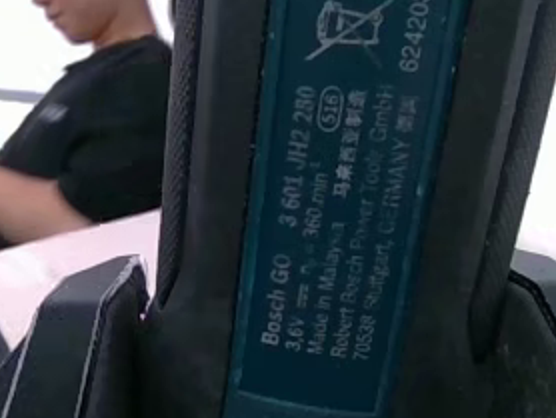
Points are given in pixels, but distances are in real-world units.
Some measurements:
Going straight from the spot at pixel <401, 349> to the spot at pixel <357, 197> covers 1.5 cm.
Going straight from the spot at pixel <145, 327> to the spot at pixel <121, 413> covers 1.0 cm.
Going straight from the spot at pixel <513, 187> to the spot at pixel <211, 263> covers 2.7 cm.
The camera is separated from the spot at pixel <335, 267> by 6.9 cm.
